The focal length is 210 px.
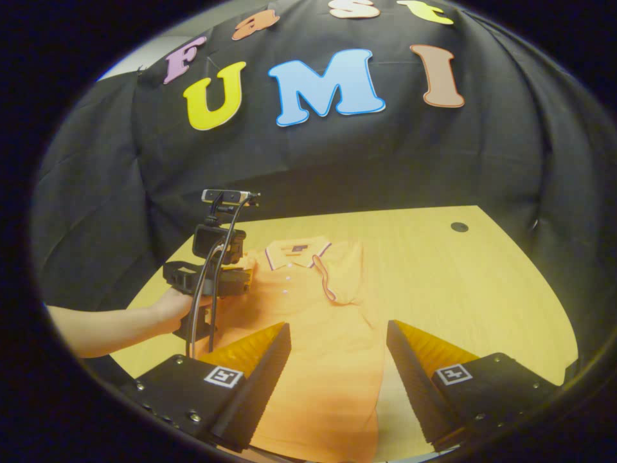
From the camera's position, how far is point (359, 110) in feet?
1.597

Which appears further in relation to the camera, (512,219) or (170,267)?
(512,219)

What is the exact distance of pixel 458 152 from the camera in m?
0.465

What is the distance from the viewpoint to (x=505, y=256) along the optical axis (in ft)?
0.991

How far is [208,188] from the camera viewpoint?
2.390 ft

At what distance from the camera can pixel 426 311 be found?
273mm

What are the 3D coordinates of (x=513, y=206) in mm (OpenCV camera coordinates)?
(714, -114, 449)

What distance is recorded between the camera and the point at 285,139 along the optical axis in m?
0.581

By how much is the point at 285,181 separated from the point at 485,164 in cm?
67.0

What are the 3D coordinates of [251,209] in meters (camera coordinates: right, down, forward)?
(-0.210, -0.092, 0.733)

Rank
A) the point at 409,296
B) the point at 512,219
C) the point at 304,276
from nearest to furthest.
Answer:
1. the point at 409,296
2. the point at 304,276
3. the point at 512,219

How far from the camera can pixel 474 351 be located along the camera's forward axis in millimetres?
173

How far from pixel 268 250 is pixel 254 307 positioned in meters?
0.199

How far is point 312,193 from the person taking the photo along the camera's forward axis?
0.654 m

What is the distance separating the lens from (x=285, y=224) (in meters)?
0.681

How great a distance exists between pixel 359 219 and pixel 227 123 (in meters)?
0.591

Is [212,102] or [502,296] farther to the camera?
[212,102]

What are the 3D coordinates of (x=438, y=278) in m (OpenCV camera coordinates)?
(0.245, 0.103, 0.326)

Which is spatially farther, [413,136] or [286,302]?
[413,136]

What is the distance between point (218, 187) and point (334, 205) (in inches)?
17.52

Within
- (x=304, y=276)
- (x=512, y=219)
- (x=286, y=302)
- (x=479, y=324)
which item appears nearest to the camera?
(x=479, y=324)

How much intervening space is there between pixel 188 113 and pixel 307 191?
627 millimetres

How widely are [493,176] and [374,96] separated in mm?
483
